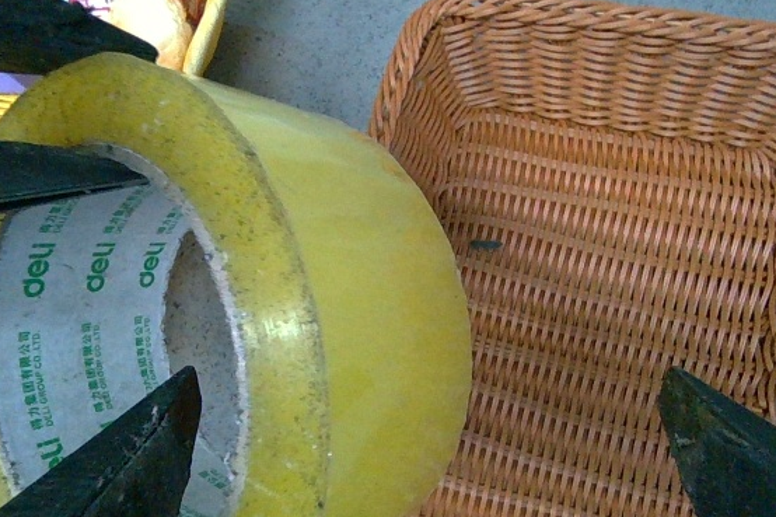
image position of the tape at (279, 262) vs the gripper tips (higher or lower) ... higher
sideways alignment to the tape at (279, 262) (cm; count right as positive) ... -2.2
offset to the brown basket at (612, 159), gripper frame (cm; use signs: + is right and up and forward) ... 12.2, -3.6, 21.3
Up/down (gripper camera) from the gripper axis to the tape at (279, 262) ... up
